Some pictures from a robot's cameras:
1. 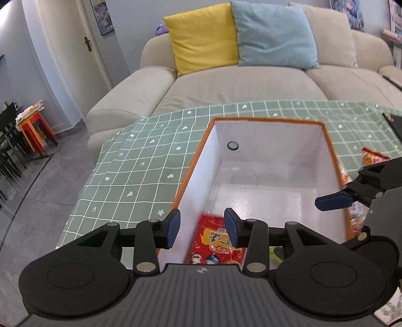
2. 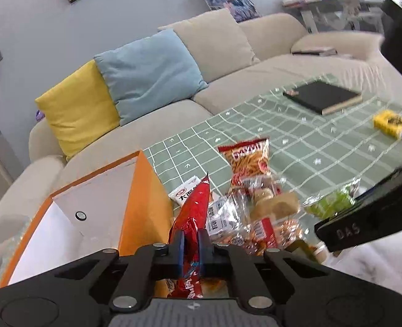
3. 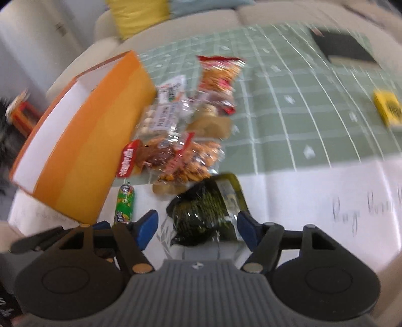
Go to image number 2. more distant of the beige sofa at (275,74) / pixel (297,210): The beige sofa at (275,74).
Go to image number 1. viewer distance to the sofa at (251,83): 69cm.
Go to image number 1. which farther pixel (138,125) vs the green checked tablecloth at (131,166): Pixel (138,125).
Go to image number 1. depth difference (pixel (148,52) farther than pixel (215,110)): 44cm.
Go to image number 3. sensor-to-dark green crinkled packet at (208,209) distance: 15cm.
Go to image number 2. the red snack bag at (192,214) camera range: 15cm.
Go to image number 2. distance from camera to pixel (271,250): 9cm.
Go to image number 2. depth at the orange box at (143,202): 27cm.
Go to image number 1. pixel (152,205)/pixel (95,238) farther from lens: Pixel (152,205).
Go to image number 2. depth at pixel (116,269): 8cm.
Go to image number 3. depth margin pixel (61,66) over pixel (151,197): 155cm.
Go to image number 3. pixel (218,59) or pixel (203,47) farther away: Pixel (203,47).
